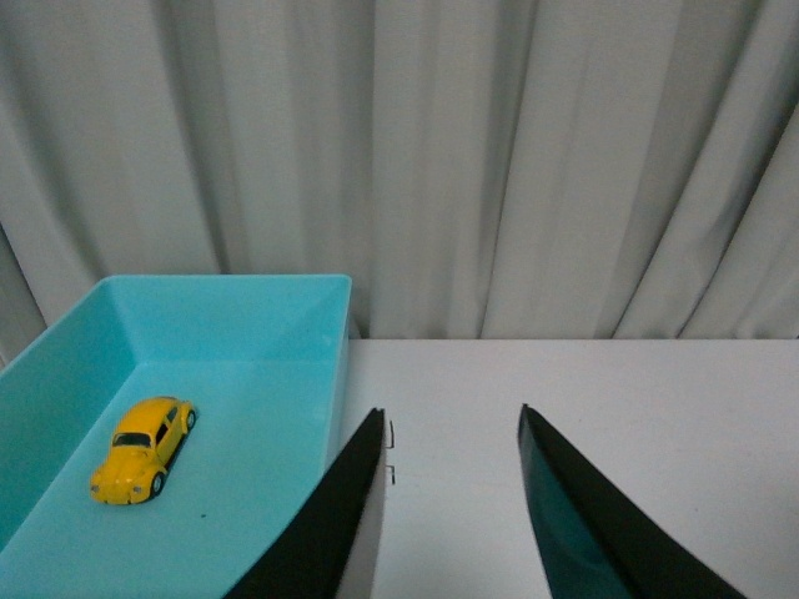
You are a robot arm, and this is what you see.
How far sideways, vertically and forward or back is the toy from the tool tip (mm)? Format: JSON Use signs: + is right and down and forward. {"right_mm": -203, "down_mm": 210, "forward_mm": 205}
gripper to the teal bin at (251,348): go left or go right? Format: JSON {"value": "left"}
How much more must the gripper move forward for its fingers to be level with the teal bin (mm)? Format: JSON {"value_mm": 347}
